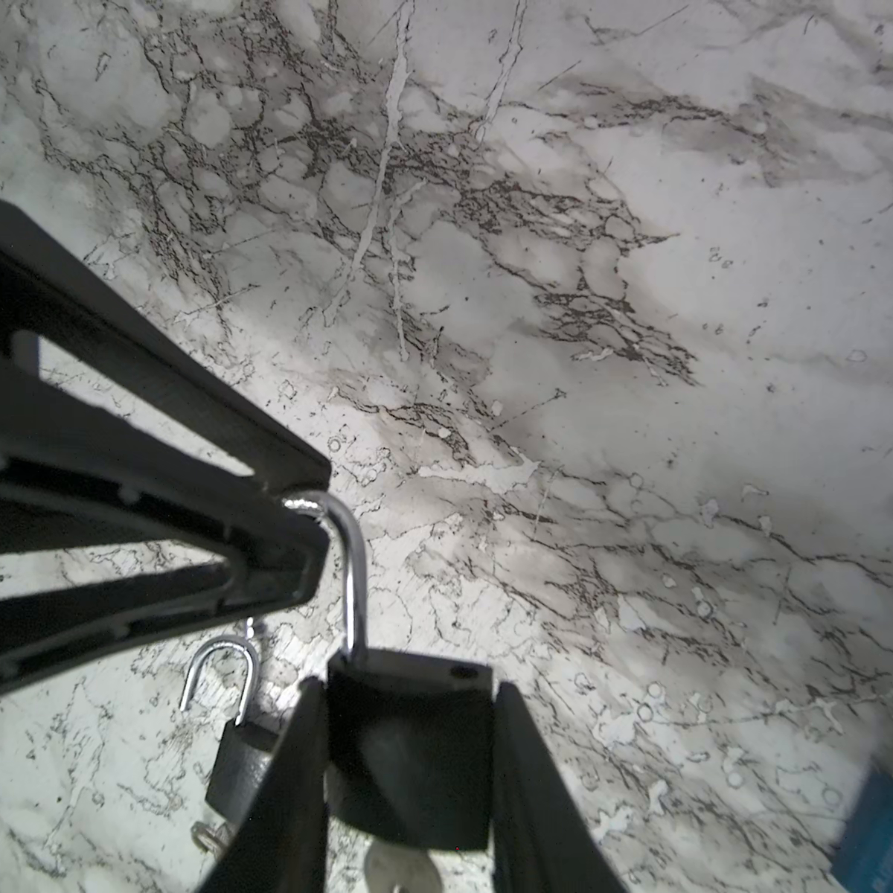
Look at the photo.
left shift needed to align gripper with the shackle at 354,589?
Yes.

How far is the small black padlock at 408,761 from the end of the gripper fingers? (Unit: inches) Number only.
0.4

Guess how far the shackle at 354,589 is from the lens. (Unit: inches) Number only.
3.9

